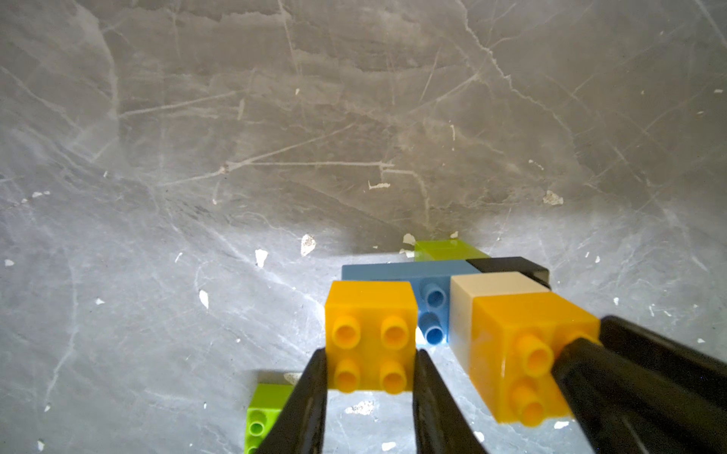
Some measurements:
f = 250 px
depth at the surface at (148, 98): 14.0 centimetres
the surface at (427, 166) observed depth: 16.1 centimetres
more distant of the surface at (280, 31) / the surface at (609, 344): The surface at (280, 31)
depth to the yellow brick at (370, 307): 8.4 centimetres
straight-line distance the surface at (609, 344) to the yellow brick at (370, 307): 7.4 centimetres
